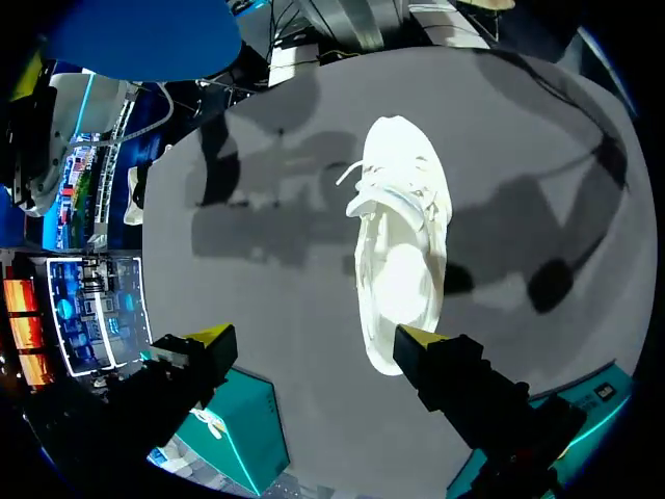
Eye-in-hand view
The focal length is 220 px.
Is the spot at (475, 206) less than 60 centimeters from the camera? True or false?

True

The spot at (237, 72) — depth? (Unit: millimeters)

1166 millimeters

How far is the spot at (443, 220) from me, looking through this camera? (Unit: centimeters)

20.7 centimeters

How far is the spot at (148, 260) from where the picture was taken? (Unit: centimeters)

58.9 centimeters

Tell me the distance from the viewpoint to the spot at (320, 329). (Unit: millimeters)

318 millimeters

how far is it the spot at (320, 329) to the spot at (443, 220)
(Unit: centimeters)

22.8 centimeters

